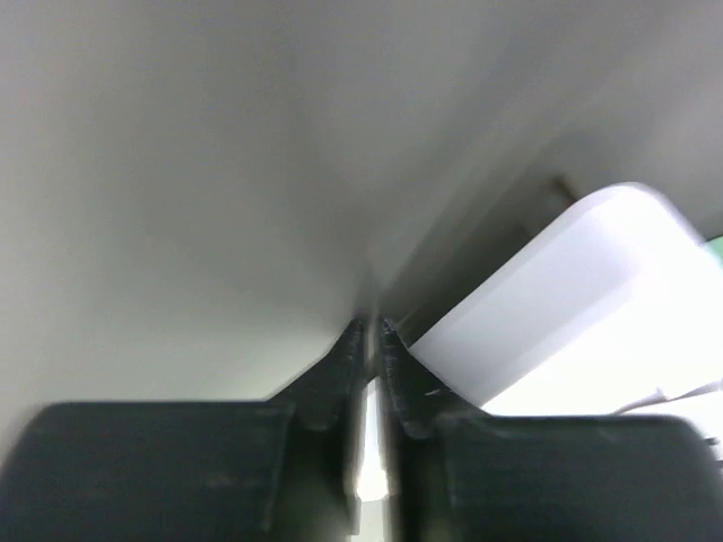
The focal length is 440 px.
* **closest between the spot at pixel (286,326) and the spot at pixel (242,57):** spot at pixel (242,57)
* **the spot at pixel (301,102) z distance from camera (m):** 0.101
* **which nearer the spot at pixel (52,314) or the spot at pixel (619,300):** spot at pixel (619,300)
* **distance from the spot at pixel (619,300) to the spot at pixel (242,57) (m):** 0.101
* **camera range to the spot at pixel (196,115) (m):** 0.098
